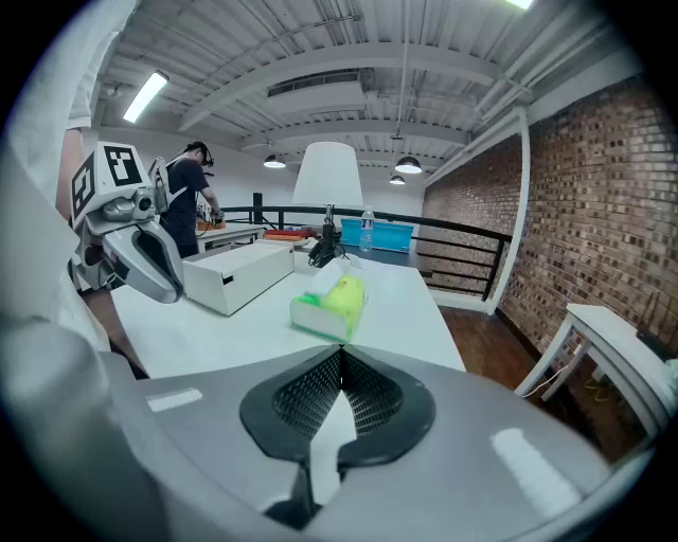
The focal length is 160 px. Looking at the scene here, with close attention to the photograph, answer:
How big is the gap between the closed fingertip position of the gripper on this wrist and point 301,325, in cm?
14.7

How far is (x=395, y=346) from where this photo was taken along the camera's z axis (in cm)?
21.8

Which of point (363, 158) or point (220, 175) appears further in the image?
point (363, 158)

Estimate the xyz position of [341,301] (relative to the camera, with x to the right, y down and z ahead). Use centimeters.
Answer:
(0.3, 4.8, 22.3)

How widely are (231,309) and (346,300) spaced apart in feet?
0.67

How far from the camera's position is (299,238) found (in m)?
0.77

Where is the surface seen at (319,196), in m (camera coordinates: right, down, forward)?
(-0.050, -0.176, 0.375)

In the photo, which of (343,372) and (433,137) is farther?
(433,137)

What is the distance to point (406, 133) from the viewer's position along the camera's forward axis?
2676mm

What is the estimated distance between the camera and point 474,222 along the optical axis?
239.0cm

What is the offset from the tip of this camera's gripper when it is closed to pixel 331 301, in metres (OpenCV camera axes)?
(-0.005, -0.006, 0.111)

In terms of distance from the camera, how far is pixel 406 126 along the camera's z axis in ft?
8.59

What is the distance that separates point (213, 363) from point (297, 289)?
0.23 meters

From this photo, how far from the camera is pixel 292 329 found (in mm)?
240

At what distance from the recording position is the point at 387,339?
0.23 m

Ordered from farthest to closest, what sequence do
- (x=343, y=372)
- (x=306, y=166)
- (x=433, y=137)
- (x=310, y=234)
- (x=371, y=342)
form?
(x=433, y=137)
(x=310, y=234)
(x=306, y=166)
(x=371, y=342)
(x=343, y=372)

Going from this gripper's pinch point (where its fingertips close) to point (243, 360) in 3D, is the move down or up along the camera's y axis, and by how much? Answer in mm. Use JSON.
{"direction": "down", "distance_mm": 70}

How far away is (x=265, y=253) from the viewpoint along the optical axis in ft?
1.15

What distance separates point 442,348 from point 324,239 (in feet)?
1.39

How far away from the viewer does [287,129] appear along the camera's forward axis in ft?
10.66

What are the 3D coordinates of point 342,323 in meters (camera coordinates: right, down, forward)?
(0.004, 0.077, 0.211)

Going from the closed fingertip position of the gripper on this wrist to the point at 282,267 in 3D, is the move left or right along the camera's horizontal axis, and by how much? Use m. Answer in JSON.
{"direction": "left", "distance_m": 0.142}

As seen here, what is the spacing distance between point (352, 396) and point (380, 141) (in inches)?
209.29

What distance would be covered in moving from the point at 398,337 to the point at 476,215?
11.067 ft

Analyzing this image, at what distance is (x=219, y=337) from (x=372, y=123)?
430.6 centimetres

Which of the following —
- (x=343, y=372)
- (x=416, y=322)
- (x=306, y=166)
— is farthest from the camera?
(x=306, y=166)

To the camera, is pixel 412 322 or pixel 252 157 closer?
pixel 412 322
